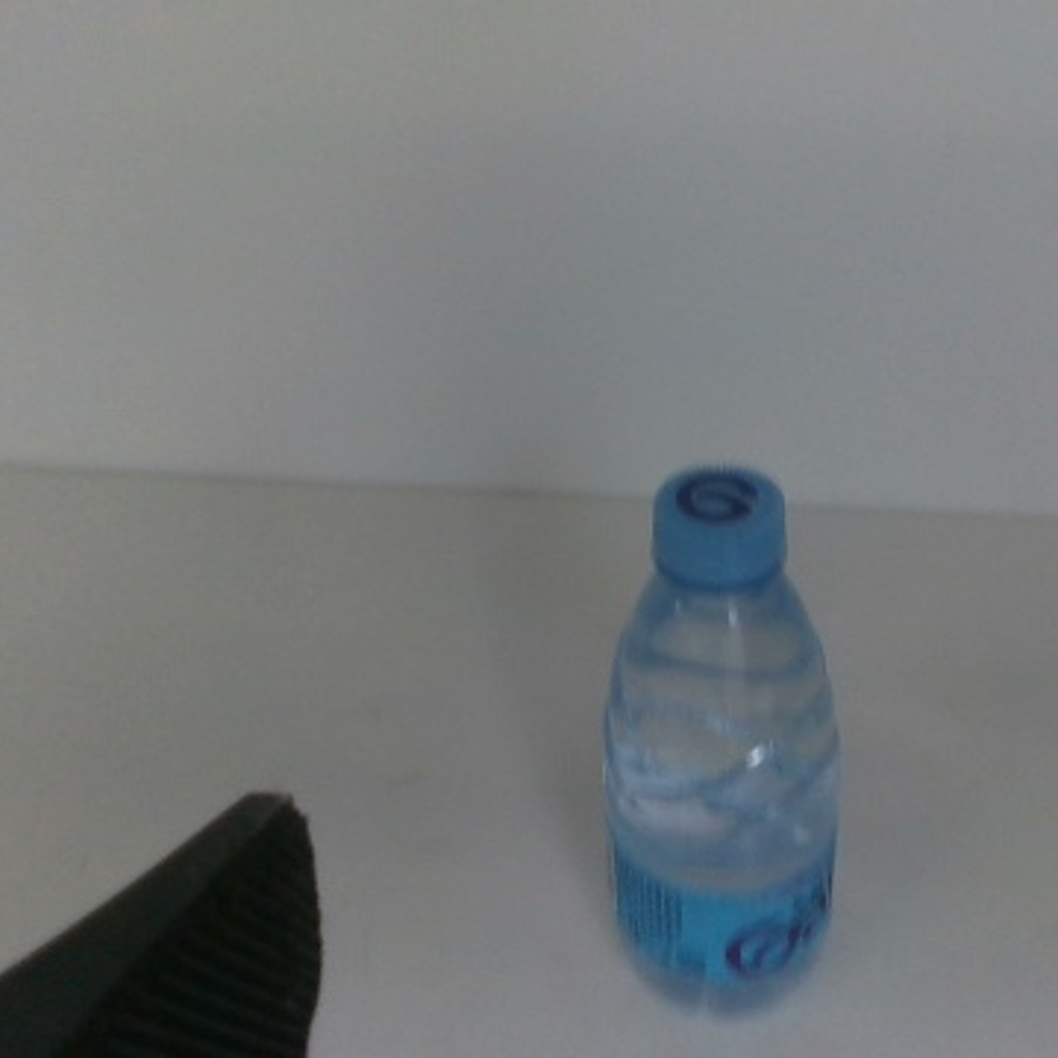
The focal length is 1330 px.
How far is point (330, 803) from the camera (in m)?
0.458
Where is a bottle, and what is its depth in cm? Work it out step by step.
Location: (718, 715)
Edge pixels: (606, 739), (836, 739)
Apparent size = 836 - 606 = 230 px
Actual size: about 6.0 cm
Distance = focal length * actual size / apparent size = 1330 * 6.0 / 230 = 34.7 cm
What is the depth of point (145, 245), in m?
0.544
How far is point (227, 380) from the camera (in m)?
0.581
